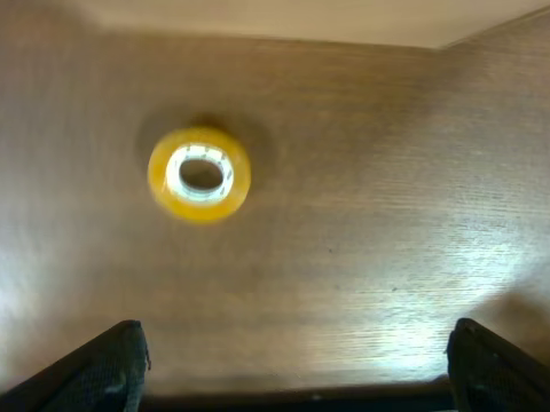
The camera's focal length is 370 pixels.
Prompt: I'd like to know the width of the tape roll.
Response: Approximately 2.2 in

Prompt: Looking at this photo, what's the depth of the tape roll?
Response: Approximately 8.5 in

